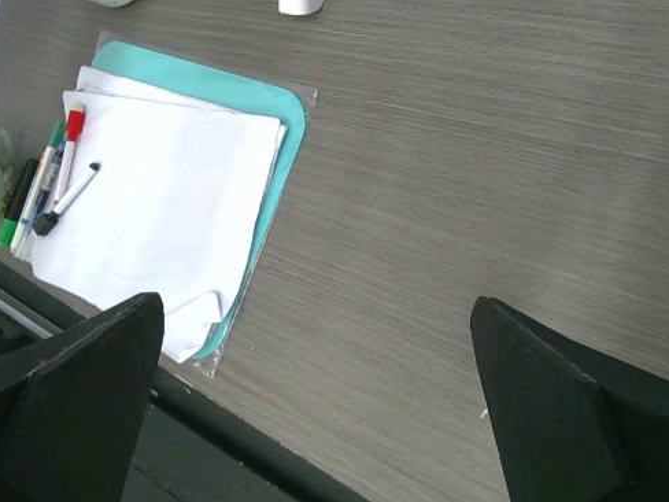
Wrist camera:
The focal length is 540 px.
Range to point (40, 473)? About 3.4 in.
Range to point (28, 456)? About 3.2 in.
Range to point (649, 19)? About 13.4 in.
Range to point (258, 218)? About 18.1 in.
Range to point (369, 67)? About 16.9 in.
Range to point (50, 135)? About 23.9 in.
